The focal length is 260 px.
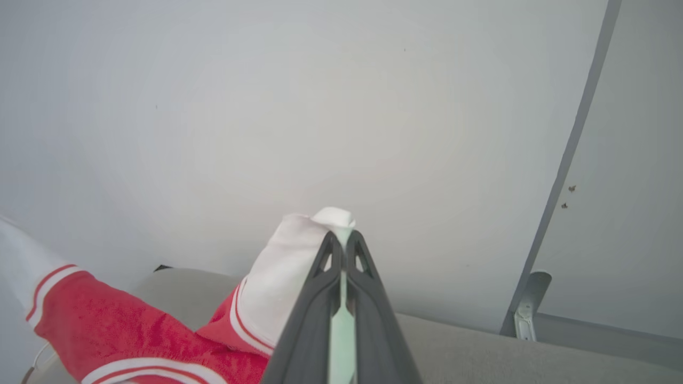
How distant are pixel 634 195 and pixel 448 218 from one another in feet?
0.92

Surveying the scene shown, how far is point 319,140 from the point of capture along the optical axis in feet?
1.56

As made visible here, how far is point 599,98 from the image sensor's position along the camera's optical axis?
33.6 cm

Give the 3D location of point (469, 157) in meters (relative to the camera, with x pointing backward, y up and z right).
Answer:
(-0.415, 0.053, 0.206)

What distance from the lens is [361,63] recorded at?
1.249ft

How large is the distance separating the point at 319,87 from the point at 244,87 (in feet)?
0.46

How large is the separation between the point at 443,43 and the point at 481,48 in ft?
0.15

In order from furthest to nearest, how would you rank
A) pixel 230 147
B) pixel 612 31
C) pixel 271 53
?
1. pixel 230 147
2. pixel 271 53
3. pixel 612 31

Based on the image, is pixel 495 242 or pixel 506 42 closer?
pixel 506 42

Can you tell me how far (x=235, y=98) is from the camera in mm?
475

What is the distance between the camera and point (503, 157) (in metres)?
0.40

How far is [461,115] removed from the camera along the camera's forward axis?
38.1cm

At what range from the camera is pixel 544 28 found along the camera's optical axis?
0.965ft

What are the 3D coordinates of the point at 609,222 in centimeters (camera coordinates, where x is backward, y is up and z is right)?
(-41.9, -5.4, 44.9)

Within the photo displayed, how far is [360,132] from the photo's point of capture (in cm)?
44.5

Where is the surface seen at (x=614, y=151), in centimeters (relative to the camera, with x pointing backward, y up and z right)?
(-36.9, 5.8, 40.6)

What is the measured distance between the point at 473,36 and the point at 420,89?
0.289 feet

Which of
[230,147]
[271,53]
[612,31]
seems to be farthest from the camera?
[230,147]

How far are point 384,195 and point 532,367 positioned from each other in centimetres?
32.9

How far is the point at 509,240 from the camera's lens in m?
0.48

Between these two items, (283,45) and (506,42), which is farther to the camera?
(283,45)

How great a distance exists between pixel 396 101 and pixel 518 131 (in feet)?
0.59

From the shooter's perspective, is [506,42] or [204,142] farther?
[204,142]
